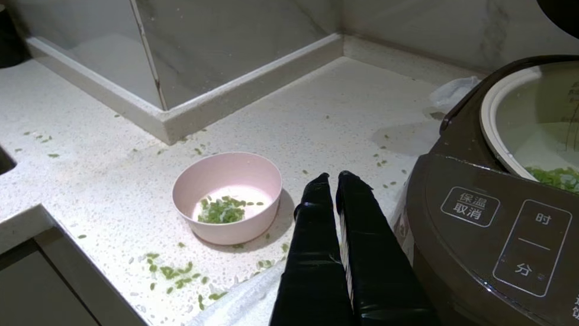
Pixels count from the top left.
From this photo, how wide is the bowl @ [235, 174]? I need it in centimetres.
11.5 cm.

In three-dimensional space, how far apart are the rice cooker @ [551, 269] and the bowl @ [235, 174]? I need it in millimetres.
367 mm.

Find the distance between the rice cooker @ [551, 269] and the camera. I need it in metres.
0.147 m.

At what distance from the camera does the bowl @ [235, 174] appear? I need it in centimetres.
45.9 cm.

